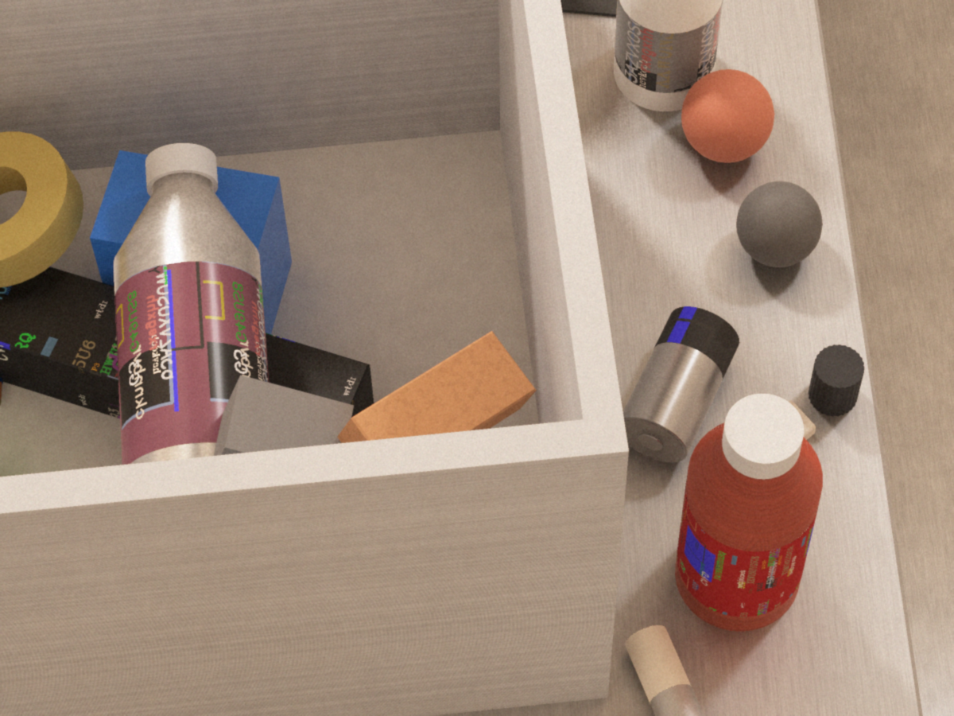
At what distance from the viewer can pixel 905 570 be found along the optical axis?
199.5cm

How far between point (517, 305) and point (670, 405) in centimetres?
9.9

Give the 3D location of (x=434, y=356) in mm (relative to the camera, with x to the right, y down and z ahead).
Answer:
(-19, -1, 1104)

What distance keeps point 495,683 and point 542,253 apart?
177 mm

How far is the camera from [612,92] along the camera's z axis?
117.8 cm

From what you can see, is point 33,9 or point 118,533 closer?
point 118,533

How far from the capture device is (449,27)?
1.092 meters

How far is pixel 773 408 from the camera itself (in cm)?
94.3

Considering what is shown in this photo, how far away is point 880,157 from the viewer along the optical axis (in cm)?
219.3

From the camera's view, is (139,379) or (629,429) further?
(629,429)

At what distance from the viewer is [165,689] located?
970 millimetres

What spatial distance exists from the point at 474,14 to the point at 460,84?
0.051 meters

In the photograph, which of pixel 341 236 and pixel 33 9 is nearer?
pixel 33 9

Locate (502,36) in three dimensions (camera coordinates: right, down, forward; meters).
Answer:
(0.011, -0.139, 1.076)

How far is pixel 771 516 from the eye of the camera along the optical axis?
3.136 ft

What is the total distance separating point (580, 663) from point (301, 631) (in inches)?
4.84

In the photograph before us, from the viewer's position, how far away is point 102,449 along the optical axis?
1083 mm
